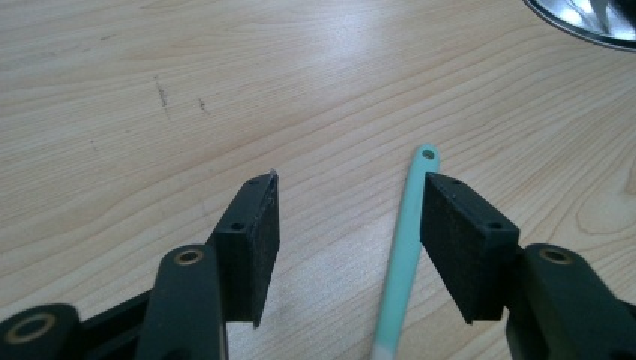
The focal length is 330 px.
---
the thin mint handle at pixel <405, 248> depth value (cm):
15.6
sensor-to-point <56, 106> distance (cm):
19.8
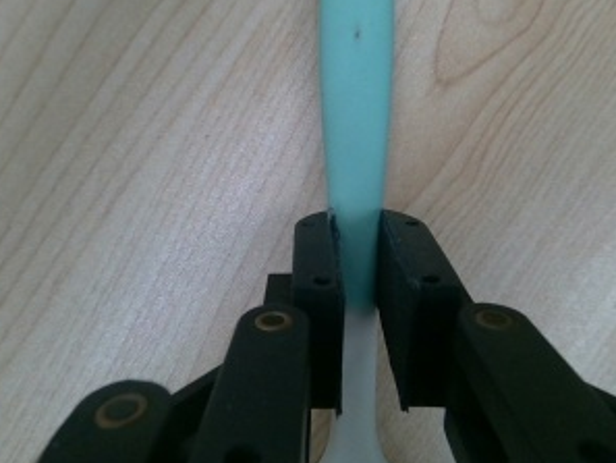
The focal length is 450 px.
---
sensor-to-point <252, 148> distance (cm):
11.5
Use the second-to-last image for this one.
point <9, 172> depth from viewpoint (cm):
17.3
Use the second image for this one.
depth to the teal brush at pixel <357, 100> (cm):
9.2
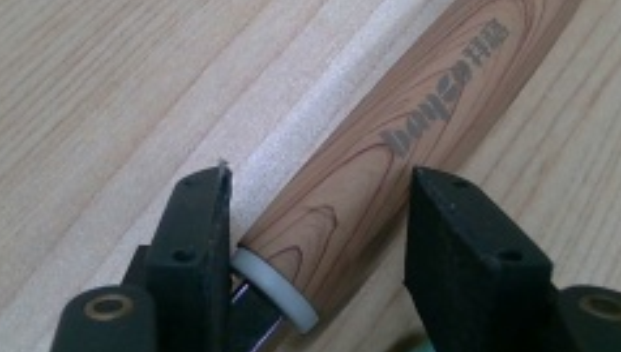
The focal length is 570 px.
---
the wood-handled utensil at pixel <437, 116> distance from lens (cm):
10.2
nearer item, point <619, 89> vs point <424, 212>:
point <424, 212>
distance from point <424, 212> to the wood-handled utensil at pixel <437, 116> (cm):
2.0
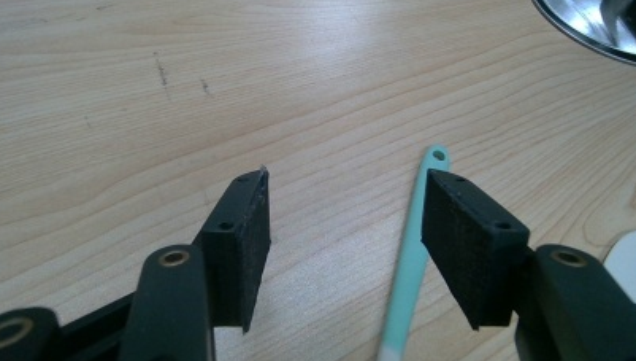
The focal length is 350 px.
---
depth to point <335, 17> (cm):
24.9
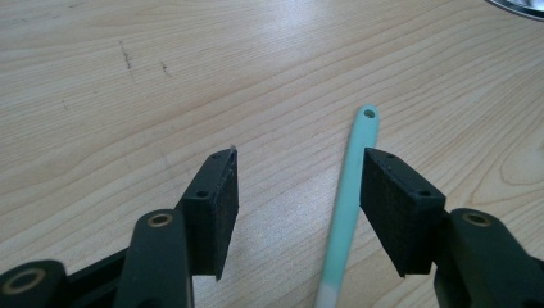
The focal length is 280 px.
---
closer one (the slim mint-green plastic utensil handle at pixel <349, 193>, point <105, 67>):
slim mint-green plastic utensil handle at pixel <349, 193>
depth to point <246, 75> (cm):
19.0
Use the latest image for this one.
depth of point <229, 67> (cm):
19.3
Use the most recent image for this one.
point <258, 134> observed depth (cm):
16.8
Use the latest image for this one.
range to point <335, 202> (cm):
14.9
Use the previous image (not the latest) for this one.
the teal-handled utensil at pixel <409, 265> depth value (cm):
15.8
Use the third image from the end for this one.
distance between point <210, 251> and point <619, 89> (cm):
11.4
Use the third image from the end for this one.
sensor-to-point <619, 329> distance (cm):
6.6
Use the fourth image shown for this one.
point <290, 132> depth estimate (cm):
19.1
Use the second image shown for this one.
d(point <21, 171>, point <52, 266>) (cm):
2.6
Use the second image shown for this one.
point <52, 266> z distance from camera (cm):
11.7
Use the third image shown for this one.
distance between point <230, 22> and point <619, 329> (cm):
10.4
